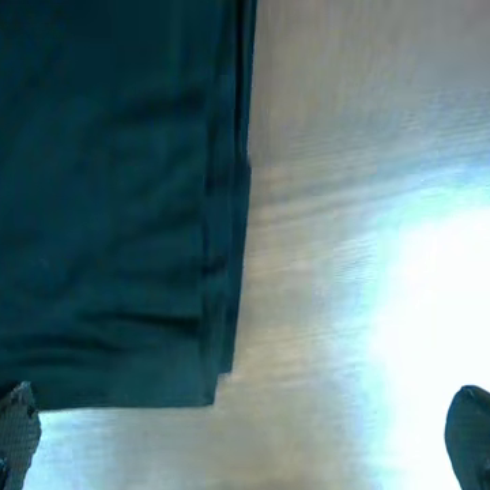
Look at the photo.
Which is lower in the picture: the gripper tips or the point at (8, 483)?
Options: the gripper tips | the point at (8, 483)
the point at (8, 483)
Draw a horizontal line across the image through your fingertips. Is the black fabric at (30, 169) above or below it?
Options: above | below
above
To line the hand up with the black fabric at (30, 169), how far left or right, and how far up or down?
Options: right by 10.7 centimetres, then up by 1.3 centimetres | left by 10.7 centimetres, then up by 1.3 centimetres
left by 10.7 centimetres, then up by 1.3 centimetres
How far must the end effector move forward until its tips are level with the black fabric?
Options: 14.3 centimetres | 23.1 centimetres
14.3 centimetres
